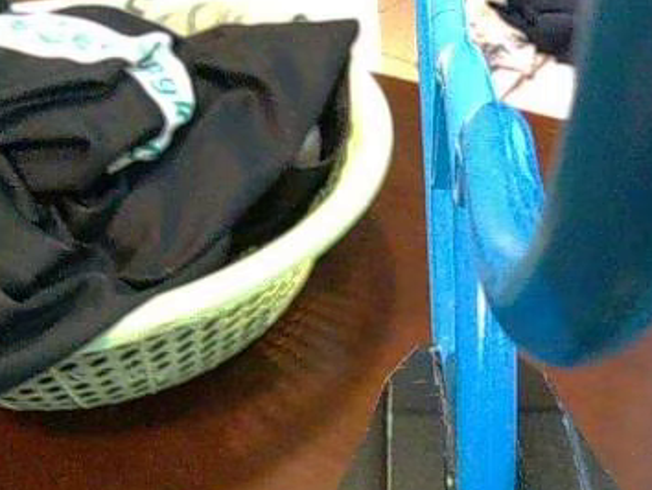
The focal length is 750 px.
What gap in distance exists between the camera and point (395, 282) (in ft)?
1.25

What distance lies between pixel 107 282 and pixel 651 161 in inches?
8.96

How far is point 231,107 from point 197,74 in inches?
1.19

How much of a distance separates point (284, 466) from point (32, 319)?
0.361ft

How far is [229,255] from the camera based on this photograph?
1.053ft

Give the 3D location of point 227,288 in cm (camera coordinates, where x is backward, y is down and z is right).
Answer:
(-27.2, 1.6, -3.5)

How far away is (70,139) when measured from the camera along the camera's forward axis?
0.30 meters

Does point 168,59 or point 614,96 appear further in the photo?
point 168,59

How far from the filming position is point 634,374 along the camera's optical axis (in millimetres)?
324

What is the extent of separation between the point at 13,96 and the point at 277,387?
15.7 centimetres

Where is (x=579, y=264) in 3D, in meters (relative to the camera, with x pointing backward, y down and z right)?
(-0.057, 0.001, 0.020)

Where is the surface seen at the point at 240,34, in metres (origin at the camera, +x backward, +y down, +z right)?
(-0.379, -0.105, -0.042)

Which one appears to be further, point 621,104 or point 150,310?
point 150,310

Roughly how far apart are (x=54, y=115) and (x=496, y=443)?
0.27m

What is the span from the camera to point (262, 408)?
315 mm

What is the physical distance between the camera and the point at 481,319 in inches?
2.74

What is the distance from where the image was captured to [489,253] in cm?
6.1

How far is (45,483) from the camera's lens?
0.949 ft

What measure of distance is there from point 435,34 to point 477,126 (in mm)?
38

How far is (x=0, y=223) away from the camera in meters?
0.26

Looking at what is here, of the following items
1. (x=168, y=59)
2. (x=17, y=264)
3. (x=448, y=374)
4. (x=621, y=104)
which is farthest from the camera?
(x=168, y=59)

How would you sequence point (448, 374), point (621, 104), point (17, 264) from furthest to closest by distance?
point (17, 264) → point (448, 374) → point (621, 104)
